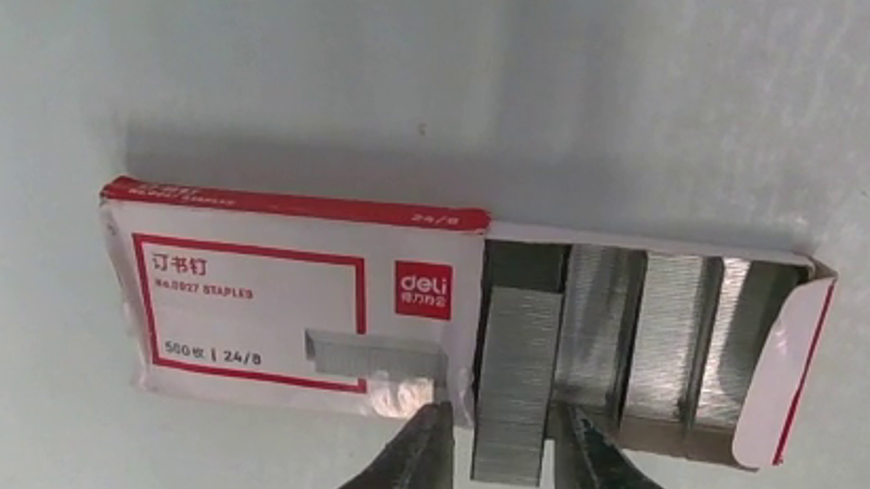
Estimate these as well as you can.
Prompt: What's the grey staple strip at pixel 526,316's width?
Response: approx. 1.3 cm

Prompt: What's the distance from my viewpoint to the grey staple strip at pixel 526,316?
Response: approx. 14.7 cm

